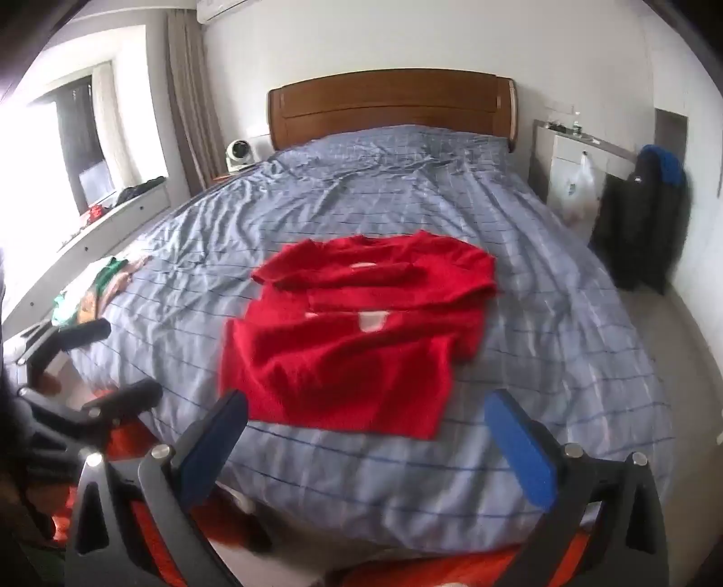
[request] Any idea how far the spot at (396, 477) is from the spot at (374, 302)? In centimeters, please. Tell me briefly.
[reply] The spot at (374, 302) lies at a distance from the spot at (396, 477) of about 23.9 centimetres.
[request] please estimate depth for the spot at (505, 154)
In centimeters, please. Tell me briefly.
[reply] In camera coordinates, the spot at (505, 154) has a depth of 121.4 centimetres.
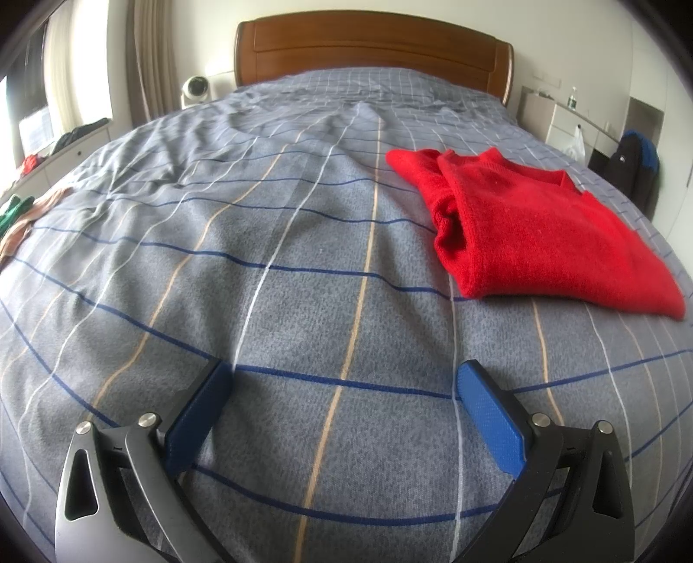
[request] Any idea how far the spot at (321, 435) is from the spot at (267, 462)? In centimeters, please. Tell me briefly.
[reply] The spot at (267, 462) lies at a distance from the spot at (321, 435) of about 1.9 centimetres.
[request] please estimate depth for the spot at (321, 435)
In centimeters, please. Tell me briefly.
[reply] In camera coordinates, the spot at (321, 435) has a depth of 7.1 centimetres.
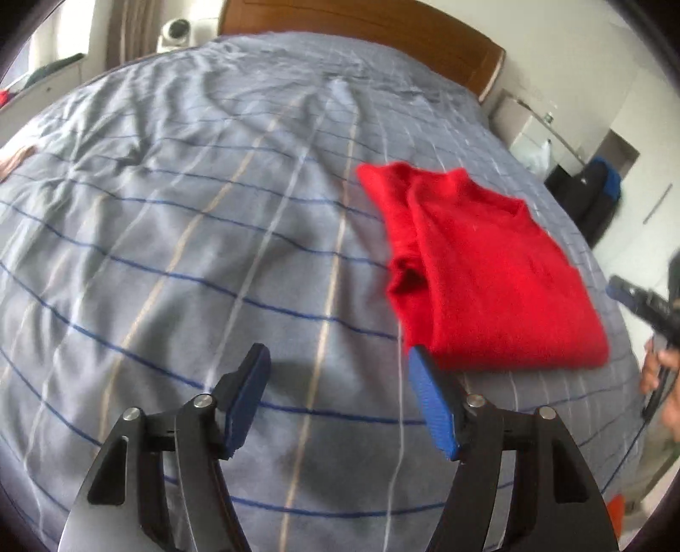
[request] Any idea how far the spot at (191, 150) is from the spot at (136, 357)? In centimeters, please. Tell me briefly.
[reply] The spot at (136, 357) lies at a distance from the spot at (191, 150) of about 19.8 centimetres.
[request] please estimate depth for the spot at (496, 100)
In centimeters, please. Tell me briefly.
[reply] In camera coordinates, the spot at (496, 100) has a depth of 126.4 centimetres.
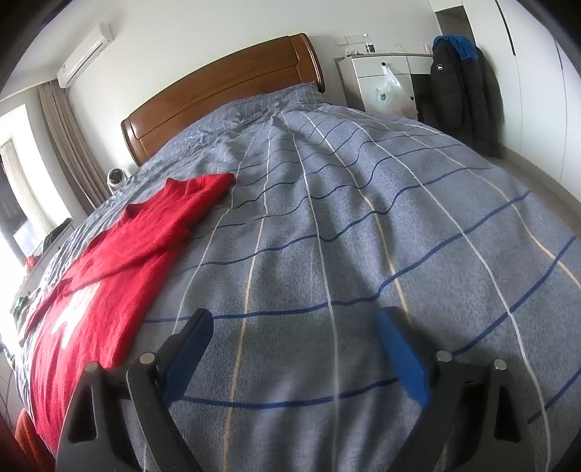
[request] Any idea how far the spot at (299, 372) is from the spot at (179, 250)? In centimeters, please. Tell me briefly.
[reply] The spot at (179, 250) lies at a distance from the spot at (299, 372) of about 15.0 centimetres.
[request] please estimate depth for the spot at (356, 122)
In centimeters, please. Tell me briefly.
[reply] In camera coordinates, the spot at (356, 122) has a depth of 25.9 centimetres.
